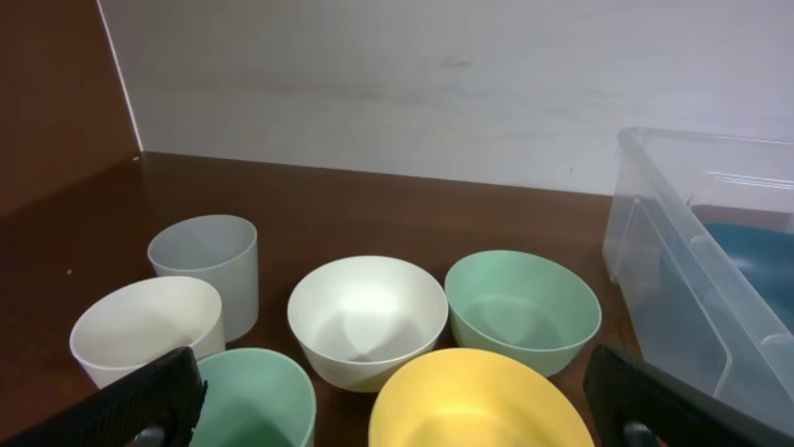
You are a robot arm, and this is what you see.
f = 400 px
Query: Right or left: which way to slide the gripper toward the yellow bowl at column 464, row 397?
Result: right
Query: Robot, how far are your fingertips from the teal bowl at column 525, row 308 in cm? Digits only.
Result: 29.8
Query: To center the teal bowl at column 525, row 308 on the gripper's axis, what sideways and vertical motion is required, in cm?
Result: right: 11.5 / down: 15.8
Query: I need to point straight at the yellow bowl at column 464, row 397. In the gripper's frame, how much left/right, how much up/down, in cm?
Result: right: 4.4 / down: 14.8
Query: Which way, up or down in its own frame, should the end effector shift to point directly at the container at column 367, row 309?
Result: down
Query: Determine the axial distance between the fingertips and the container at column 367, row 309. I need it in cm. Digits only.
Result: 21.4
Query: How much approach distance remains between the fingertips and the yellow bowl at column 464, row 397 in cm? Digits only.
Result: 11.8
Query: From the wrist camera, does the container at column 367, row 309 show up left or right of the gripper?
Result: left
